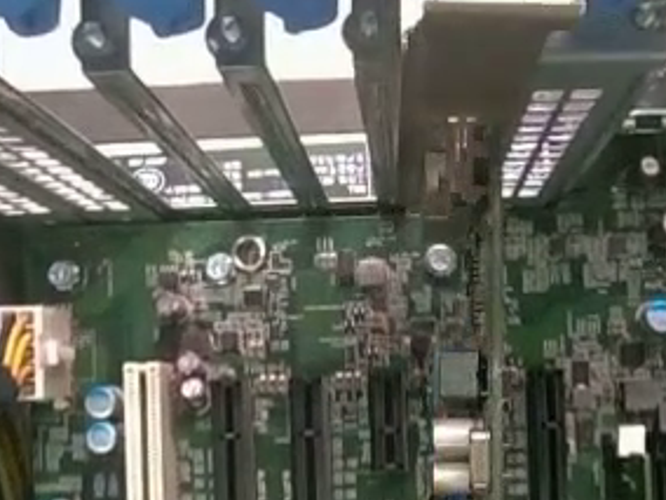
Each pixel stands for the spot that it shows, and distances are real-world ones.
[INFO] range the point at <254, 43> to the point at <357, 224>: 10.9 cm
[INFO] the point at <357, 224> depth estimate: 24.9 cm
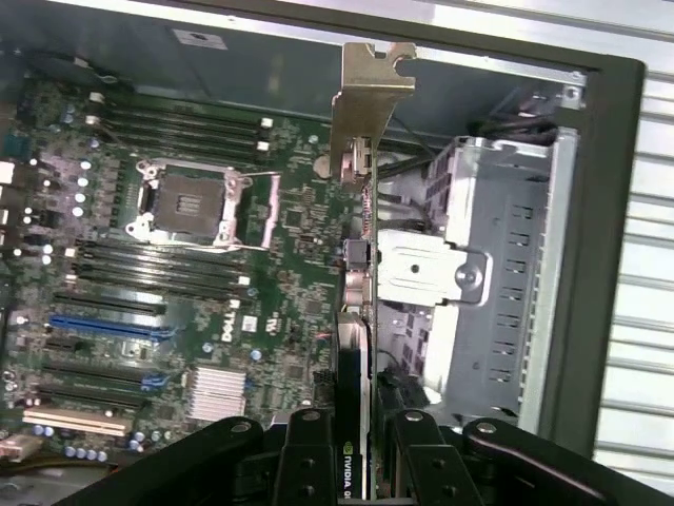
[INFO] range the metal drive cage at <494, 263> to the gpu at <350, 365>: 18.6 cm
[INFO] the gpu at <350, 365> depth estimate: 13.5 cm
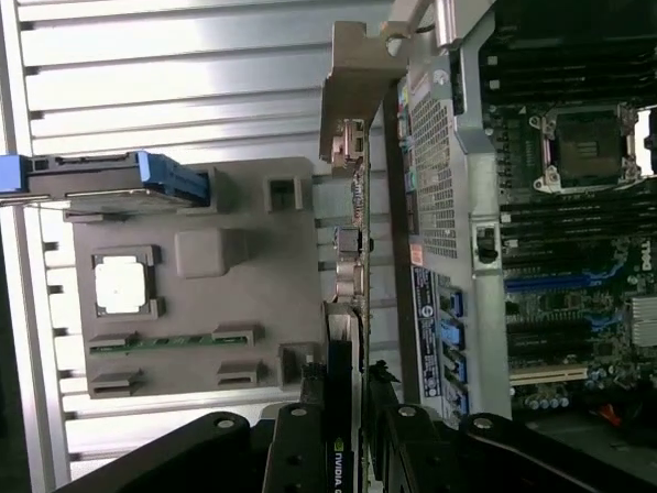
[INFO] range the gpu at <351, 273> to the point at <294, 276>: 25.3 cm
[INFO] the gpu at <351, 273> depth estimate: 14.9 cm
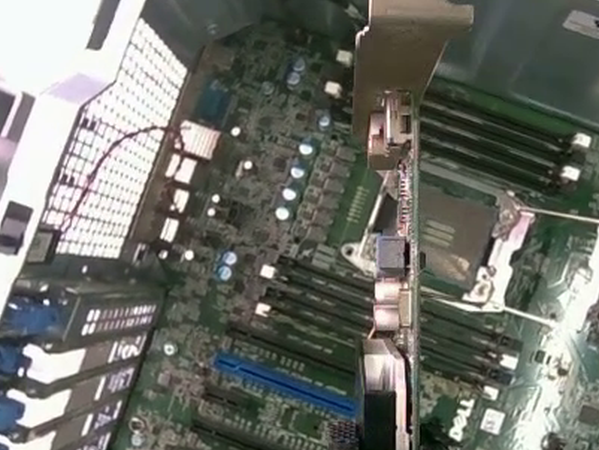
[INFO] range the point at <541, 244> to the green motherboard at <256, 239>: 17.2 cm
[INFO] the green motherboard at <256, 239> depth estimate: 36.3 cm
